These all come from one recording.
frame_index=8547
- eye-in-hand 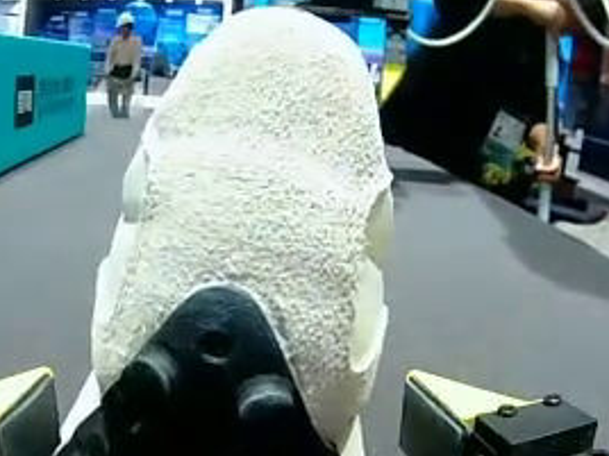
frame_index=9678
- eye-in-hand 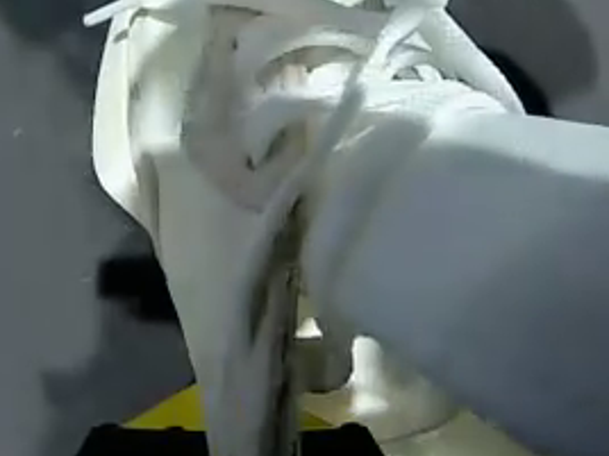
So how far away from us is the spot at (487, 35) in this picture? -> around 222 millimetres
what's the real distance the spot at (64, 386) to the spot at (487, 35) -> around 271 millimetres
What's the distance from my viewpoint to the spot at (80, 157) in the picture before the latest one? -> around 527 millimetres
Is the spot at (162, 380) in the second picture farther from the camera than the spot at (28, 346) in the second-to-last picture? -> yep
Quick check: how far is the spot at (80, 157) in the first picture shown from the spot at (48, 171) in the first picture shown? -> around 80 millimetres
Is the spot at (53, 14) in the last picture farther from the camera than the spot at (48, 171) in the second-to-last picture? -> nope
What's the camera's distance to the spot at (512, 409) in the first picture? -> around 81 millimetres
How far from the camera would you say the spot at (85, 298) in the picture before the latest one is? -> around 221 millimetres
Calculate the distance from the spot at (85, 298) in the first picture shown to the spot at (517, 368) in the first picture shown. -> around 216 millimetres
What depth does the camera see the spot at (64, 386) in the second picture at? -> around 196 millimetres
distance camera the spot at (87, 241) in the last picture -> around 196 millimetres
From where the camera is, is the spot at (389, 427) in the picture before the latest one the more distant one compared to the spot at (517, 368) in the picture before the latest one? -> nope
